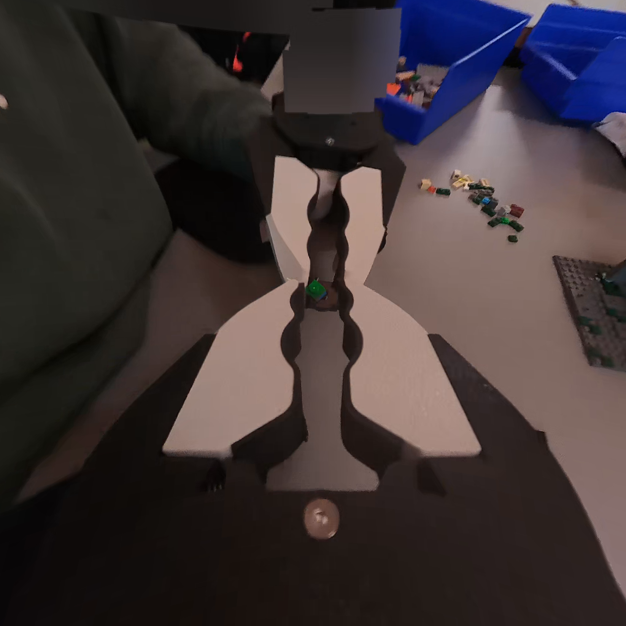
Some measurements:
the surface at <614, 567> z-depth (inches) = 7.7
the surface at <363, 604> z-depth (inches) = 1.7
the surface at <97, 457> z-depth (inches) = 2.5
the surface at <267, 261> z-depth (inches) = 11.8
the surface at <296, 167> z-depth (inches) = 7.2
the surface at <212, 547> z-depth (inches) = 1.9
